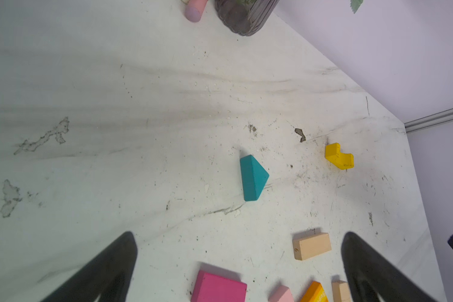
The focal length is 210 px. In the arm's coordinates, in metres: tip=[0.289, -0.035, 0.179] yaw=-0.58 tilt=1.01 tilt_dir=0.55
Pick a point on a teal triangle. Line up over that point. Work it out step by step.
Teal triangle: at (255, 175)
Where the gripper would land: (152, 233)
Offset right in the image ≈ 0.118 m
Offset up in the image ≈ 0.066 m
Image right, in the arm's axes = (cos(yaw), sin(yaw)) = (cos(-0.58), sin(-0.58)) = (0.836, -0.548)
Image up, in the arm's axes = (-sin(yaw), cos(yaw)) = (0.548, 0.836)
Move = offset right · image right + offset up · image up = 0.118 · (0.836, -0.548) + 0.066 · (0.548, 0.836) = (0.135, -0.009) m
Target = tip + move = (0.289, -0.035) + (0.135, -0.009) = (0.424, -0.044) m
Distance to move = √(0.135² + (-0.009)²) = 0.135 m
Already lined up (within 0.02 m)? 0.135 ≥ 0.02, so no
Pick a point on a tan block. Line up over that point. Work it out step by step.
Tan block: at (310, 246)
Where the gripper would land: (152, 233)
Offset right in the image ≈ 0.235 m
Offset up in the image ≈ -0.024 m
Image right, in the arm's axes = (cos(yaw), sin(yaw)) = (cos(-0.58), sin(-0.58)) = (0.836, -0.548)
Image up, in the arm's axes = (-sin(yaw), cos(yaw)) = (0.548, 0.836)
Move = offset right · image right + offset up · image up = 0.235 · (0.836, -0.548) + (-0.024) · (0.548, 0.836) = (0.183, -0.149) m
Target = tip + move = (0.289, -0.035) + (0.183, -0.149) = (0.472, -0.184) m
Distance to move = √(0.183² + (-0.149)²) = 0.236 m
Already lined up (within 0.02 m)? 0.236 ≥ 0.02, so no
